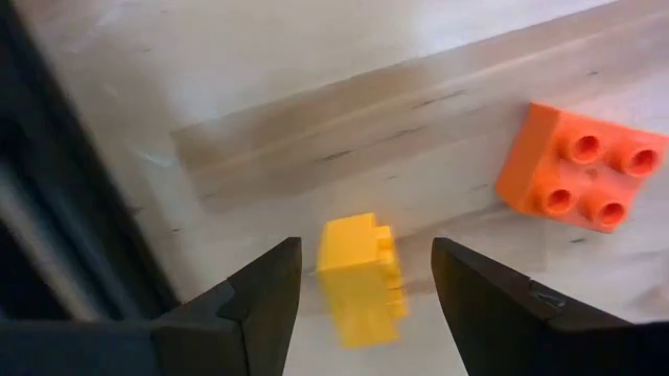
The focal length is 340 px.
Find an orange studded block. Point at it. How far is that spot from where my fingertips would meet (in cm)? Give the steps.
Where the fingertips would meet: pixel (368, 250), depth ≈ 11.0 cm
Orange studded block: pixel (581, 162), depth ≈ 9.5 cm
Forward = object depth - fingertip depth = 9.5 - 11.0 = -1.5 cm
Right of the fingertips ≈ 5.9 cm
Down from the fingertips ≈ -2.7 cm
Total distance = sqrt(forward^2 + right^2 + down^2) = sqrt((-1.5)^2 + 5.9^2 + (-2.7)^2) = 6.7 cm
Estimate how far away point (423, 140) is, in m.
0.116
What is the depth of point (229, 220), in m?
0.136
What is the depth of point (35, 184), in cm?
11.4
